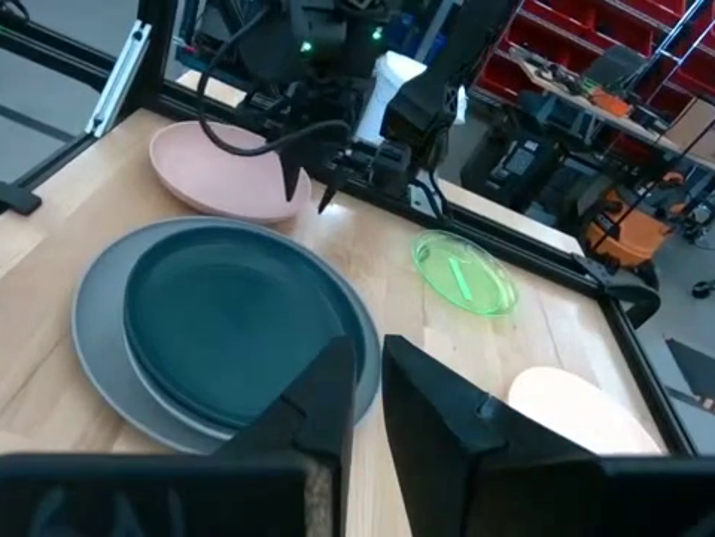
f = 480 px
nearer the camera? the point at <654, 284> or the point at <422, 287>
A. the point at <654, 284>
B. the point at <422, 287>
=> B.
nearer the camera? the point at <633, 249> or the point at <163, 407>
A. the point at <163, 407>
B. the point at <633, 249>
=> A.
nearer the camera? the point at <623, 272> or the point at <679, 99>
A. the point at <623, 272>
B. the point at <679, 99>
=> A.
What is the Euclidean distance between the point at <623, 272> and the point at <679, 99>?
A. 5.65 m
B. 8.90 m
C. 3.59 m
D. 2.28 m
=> D.
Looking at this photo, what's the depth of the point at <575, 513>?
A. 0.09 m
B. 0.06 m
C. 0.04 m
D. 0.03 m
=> C.
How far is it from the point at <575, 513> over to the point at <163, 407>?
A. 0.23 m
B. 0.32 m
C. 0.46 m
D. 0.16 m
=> B.
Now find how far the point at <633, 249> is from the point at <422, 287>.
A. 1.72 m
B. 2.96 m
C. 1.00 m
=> B.
